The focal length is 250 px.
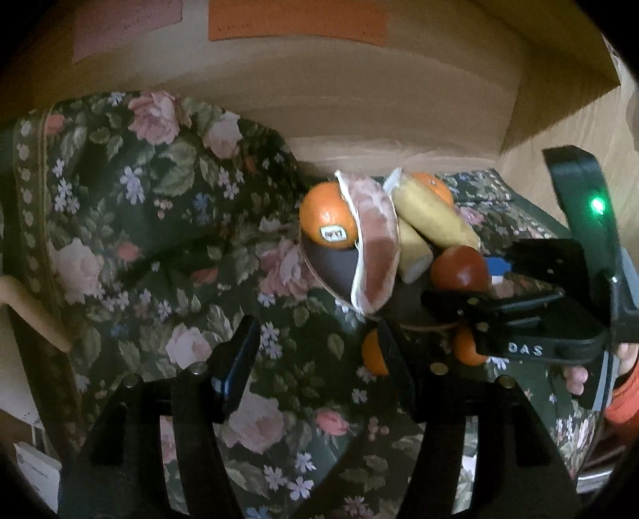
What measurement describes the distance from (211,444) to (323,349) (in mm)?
121

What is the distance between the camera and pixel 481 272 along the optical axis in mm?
151

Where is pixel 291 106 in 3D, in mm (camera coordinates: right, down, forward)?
(-32, -174, 245)

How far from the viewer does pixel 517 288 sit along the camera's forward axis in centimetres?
20.5

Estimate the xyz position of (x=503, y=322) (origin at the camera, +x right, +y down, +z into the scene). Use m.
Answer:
(0.099, 0.035, 0.103)

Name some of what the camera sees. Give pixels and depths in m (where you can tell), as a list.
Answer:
- plate (332,268): 0.197 m
- floral cloth (140,200): 0.142 m
- cream handle (28,308)
- tomato (459,270): 0.155 m
- stickered orange (328,218): 0.186 m

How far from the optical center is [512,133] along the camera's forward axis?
31.9cm

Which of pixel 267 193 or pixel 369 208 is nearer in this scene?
pixel 369 208

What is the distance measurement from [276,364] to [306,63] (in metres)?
0.292

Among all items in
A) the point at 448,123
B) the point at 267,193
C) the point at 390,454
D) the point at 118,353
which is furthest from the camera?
the point at 448,123

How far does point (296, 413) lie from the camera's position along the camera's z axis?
0.127m

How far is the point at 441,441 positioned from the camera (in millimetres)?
43

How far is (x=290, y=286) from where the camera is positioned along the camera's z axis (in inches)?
7.78

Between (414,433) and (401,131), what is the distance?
0.349 meters

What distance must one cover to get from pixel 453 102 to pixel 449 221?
0.246 metres

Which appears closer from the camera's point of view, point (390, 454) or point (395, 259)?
point (390, 454)

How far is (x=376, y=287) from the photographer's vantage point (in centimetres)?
16.1

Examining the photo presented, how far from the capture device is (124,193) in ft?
0.434
